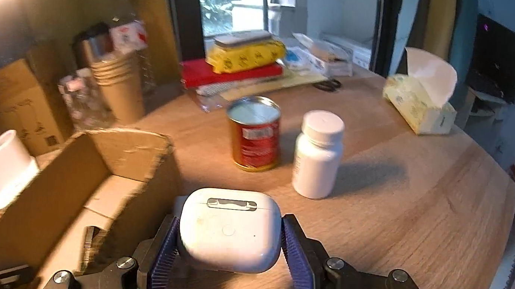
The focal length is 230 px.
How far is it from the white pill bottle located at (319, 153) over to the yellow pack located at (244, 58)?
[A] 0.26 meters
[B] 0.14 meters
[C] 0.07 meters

[A] 0.26 meters

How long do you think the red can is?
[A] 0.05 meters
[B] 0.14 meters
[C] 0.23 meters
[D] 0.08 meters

[D] 0.08 meters

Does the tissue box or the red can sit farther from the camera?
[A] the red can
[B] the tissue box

[B] the tissue box

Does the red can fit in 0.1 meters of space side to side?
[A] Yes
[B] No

[A] Yes

